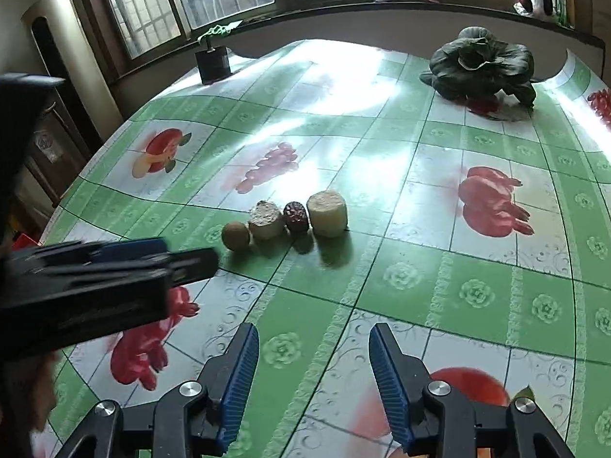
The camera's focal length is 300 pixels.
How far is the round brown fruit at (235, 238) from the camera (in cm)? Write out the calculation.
True span: about 2.3 cm
Edge pixels: (231, 222), (239, 251)
Span in the image = sqrt((239 - 231)^2 + (251 - 222)^2) = 30 px
Distance = focal length * true span / span in the image = 300 * 2.3 / 30 = 23.0 cm
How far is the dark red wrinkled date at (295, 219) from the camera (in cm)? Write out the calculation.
True span: about 2.6 cm
Edge pixels: (292, 201), (299, 236)
Span in the image = sqrt((299 - 292)^2 + (236 - 201)^2) = 36 px
Distance = focal length * true span / span in the image = 300 * 2.6 / 36 = 21.7 cm
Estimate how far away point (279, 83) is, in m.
0.403
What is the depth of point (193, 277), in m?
0.157
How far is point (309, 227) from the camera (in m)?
0.225
